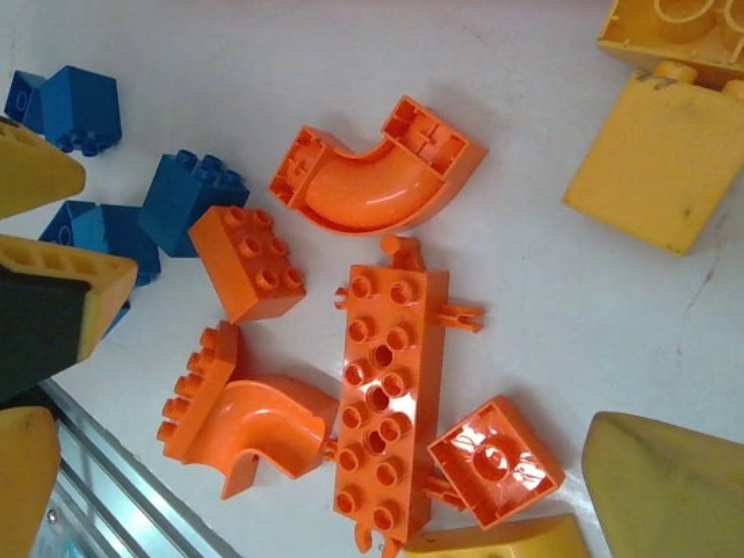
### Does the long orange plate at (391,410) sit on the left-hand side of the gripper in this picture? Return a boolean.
False

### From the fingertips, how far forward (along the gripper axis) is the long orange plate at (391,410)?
Approx. 7.5 centimetres.

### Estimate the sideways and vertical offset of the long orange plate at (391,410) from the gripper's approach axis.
2.6 centimetres right, then 6.6 centimetres down.

